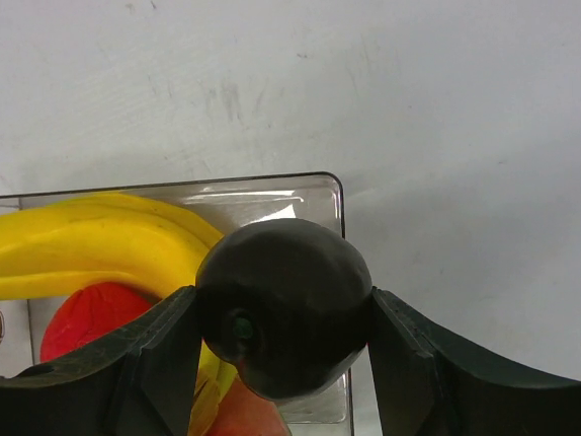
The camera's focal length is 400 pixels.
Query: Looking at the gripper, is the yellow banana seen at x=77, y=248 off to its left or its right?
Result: Left.
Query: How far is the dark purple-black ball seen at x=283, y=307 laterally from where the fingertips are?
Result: 0.2 centimeters right.
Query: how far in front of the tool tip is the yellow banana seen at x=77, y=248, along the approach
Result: 4.5 centimeters.
